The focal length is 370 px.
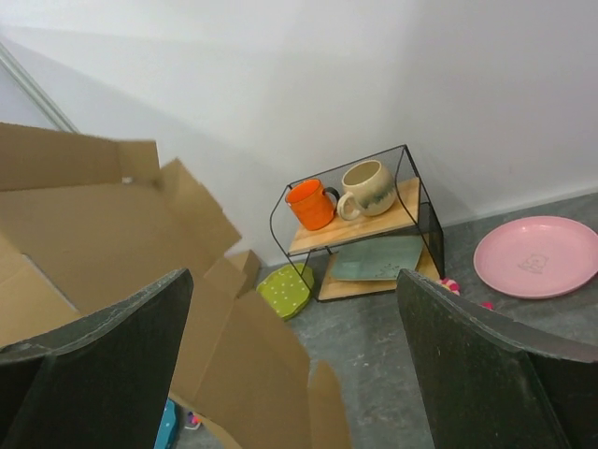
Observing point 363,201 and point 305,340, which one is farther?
point 305,340

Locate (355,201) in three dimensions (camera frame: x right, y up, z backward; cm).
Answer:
(11.1, 4.6, -70.3)

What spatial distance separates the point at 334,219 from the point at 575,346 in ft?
2.414

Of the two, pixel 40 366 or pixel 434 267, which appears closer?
pixel 40 366

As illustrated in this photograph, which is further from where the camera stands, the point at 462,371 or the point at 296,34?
the point at 296,34

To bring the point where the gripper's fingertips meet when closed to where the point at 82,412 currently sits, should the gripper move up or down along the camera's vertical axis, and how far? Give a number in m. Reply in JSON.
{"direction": "down", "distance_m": 0.018}

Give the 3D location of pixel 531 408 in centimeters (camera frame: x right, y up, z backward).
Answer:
(4.2, -3.3, -6.5)

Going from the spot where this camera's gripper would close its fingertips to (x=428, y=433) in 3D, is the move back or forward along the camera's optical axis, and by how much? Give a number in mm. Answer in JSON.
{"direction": "forward", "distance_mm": 390}

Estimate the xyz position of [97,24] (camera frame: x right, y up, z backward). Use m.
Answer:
(-0.446, 0.448, -0.806)

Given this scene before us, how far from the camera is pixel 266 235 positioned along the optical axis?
1.077 m

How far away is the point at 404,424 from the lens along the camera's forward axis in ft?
1.858

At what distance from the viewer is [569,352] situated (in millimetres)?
65

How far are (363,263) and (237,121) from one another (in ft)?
1.476

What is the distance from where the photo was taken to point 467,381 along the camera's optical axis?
8.8cm

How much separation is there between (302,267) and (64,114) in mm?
775

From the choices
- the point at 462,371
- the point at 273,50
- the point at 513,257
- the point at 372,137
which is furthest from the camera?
the point at 372,137

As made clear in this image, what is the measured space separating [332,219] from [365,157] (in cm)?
16.5

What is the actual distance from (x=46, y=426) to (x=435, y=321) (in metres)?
0.096

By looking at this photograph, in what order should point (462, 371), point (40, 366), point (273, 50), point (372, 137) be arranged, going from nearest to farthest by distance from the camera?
point (40, 366) < point (462, 371) < point (273, 50) < point (372, 137)

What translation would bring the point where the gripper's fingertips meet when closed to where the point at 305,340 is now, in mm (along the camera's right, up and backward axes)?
(19, -235, -660)

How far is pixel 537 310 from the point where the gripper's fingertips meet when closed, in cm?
61.0

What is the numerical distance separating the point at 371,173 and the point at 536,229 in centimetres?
33.9

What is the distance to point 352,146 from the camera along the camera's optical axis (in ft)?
2.724

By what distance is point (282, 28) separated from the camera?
712 mm

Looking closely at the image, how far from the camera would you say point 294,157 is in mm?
888

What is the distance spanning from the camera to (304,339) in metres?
0.815

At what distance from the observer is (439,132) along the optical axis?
0.758 metres
